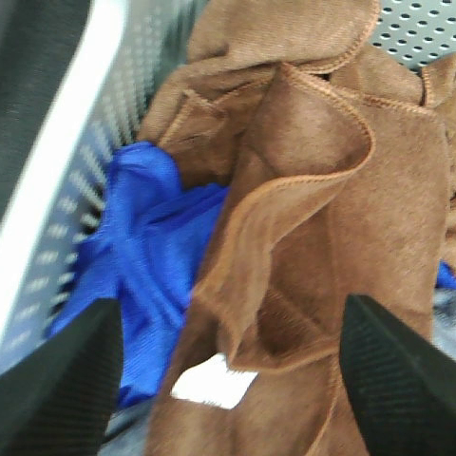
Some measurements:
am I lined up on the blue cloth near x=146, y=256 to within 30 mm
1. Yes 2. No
2
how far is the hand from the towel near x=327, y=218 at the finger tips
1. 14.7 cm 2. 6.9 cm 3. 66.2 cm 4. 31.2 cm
1
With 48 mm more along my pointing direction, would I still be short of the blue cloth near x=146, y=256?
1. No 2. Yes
2
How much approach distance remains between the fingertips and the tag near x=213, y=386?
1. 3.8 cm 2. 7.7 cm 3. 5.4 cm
3
